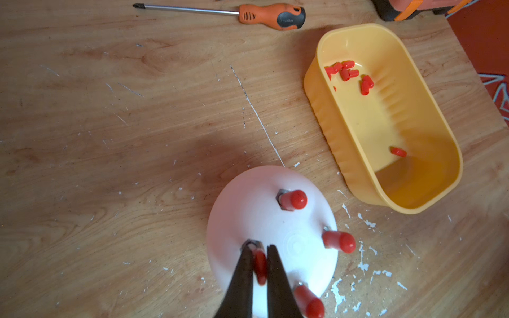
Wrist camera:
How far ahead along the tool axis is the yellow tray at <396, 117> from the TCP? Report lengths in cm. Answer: 23.9 centimeters
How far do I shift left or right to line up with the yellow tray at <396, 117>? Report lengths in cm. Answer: right 24.0 centimeters
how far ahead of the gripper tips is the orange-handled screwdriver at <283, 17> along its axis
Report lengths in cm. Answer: 28.3 centimeters
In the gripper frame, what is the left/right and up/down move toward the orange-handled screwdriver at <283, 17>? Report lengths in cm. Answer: right 4.2 centimeters, up 14.2 centimeters
